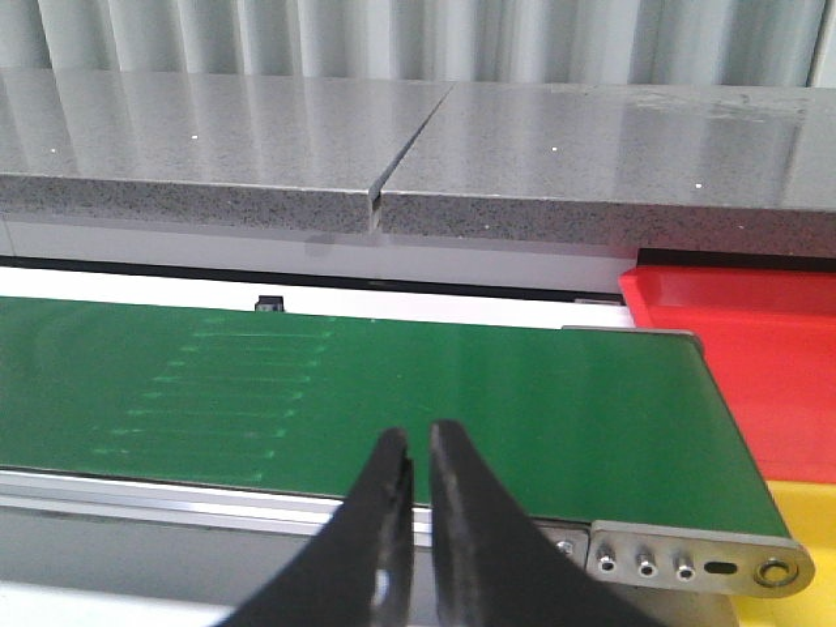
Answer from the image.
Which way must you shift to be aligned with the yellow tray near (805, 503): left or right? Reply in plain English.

For alignment with the yellow tray, the direction of travel is right.

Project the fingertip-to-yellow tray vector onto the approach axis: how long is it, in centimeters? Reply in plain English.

The forward distance from the fingertips along the approach axis to the yellow tray is 16.8 cm.

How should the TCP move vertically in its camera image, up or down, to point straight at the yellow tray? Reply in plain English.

For pointing at the yellow tray, the required shift in the wrist image is down.

